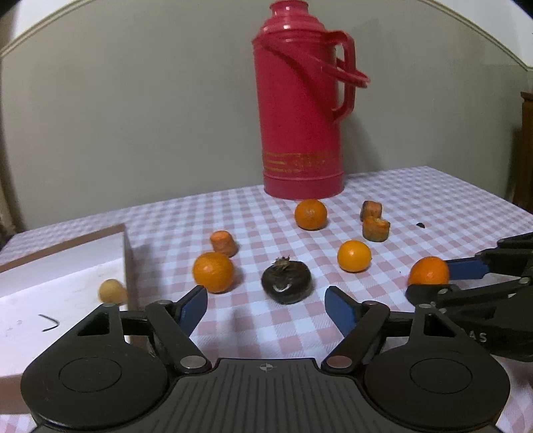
If a robot sorting these two by position mixed up its rule and ordered them right-to-left instead of left-to-right, which comes first, the pale round fruit at <112, 292> or the small orange fruit at <212, 268>?
The small orange fruit.
After exchanging the two side halves of this picture, would the right half contain the part of the white box at <56, 281>?
Yes.
Suppose a robot must pull the pale round fruit at <112, 292>, not push it, so it lines up with the image centre. Which side of the pale round fruit at <112, 292> should the gripper hold, right or left?
Right.
